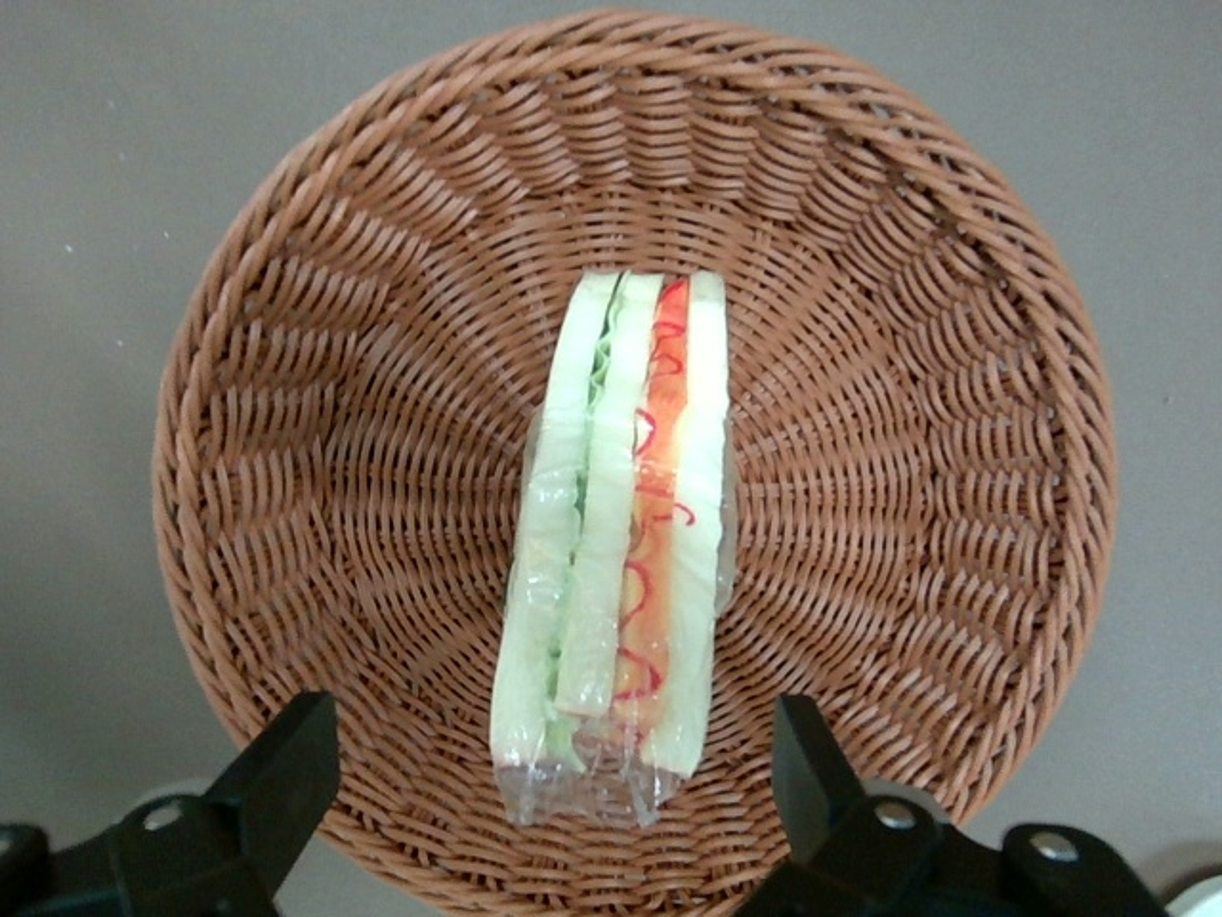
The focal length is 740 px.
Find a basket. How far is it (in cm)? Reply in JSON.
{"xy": [325, 478], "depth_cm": 26.8}
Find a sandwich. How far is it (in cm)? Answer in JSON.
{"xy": [623, 516], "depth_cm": 18.4}
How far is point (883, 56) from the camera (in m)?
0.254
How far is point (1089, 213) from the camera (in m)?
0.262
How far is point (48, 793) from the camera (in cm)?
30.4
